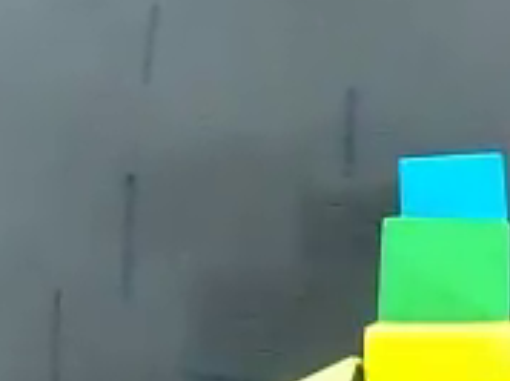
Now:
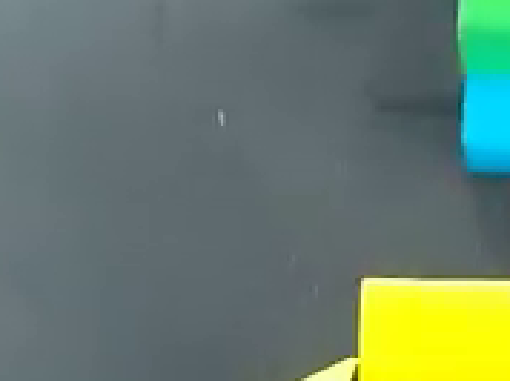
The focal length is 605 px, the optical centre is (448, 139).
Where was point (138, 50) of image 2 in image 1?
out of view
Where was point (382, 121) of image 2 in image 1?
out of view
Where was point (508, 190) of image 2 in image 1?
out of view
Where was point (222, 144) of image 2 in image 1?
out of view
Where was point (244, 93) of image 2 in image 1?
out of view
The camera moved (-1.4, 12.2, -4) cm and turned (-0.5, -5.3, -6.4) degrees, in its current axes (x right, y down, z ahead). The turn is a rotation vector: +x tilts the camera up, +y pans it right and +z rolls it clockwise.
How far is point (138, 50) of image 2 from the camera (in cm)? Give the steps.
In image 1: out of view, so can't triangulate
Depth by eye ≈ 23.0 cm
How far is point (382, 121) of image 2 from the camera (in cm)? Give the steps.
In image 1: out of view, so can't triangulate
Depth by eye ≈ 21.5 cm
